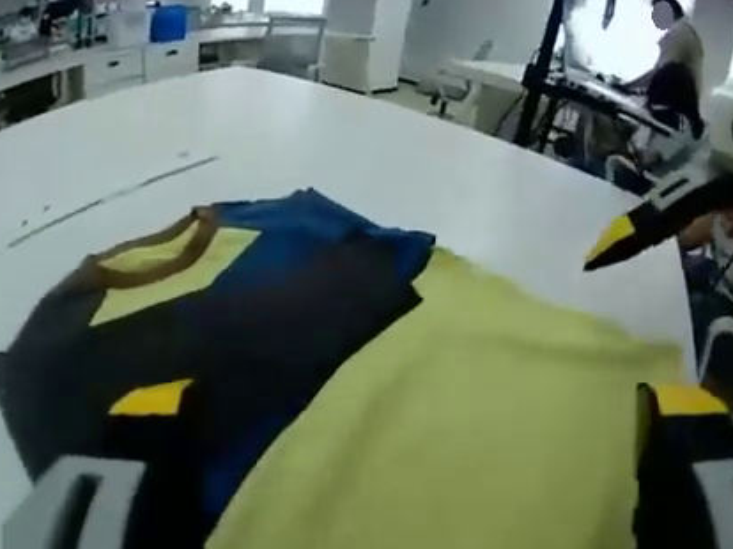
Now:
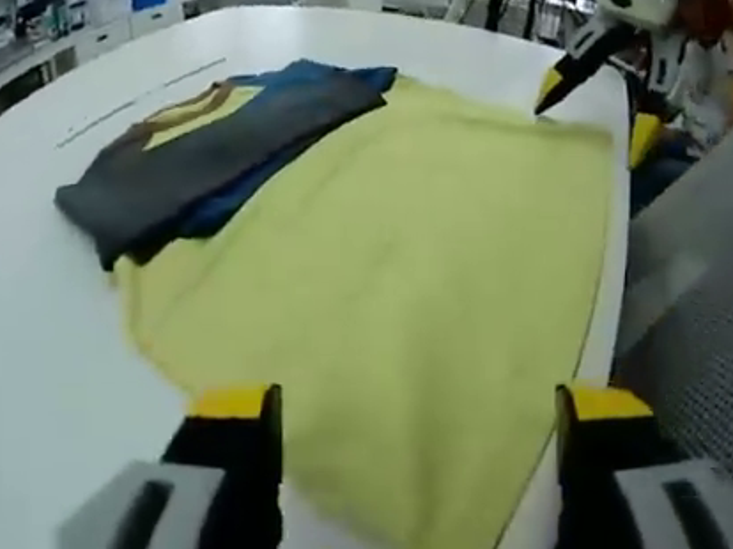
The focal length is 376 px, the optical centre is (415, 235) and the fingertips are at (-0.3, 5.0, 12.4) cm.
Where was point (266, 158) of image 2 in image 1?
[260, 407]
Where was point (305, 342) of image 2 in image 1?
out of view
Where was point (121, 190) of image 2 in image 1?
[59, 397]
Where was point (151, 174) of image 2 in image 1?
[97, 384]
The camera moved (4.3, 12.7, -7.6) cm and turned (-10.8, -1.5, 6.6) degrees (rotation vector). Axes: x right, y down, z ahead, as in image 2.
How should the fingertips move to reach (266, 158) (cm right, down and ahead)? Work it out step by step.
Match in image 1: (260, 407)
Lens distortion: too large to triangulate
Depth by eye ~ 26.6 cm
Right of the camera ~ -11.3 cm
Down from the camera ~ -5.9 cm
From the fingertips = (right, down, depth) - fingertips = (-11.3, -5.9, 26.6) - (-0.3, 5.0, 12.4) = (-11.0, -10.9, 14.2) cm
Between the fingers? no
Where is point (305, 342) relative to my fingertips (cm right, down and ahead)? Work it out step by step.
Match in image 1: out of view, so can't triangulate
Depth by eye ~ 16.4 cm
Right of the camera ~ -5.1 cm
Down from the camera ~ 4.9 cm
From the fingertips = (right, down, depth) - fingertips = (-5.1, 4.9, 16.4) - (-0.3, 5.0, 12.4) = (-4.8, -0.1, 4.0) cm
Between the fingers? no
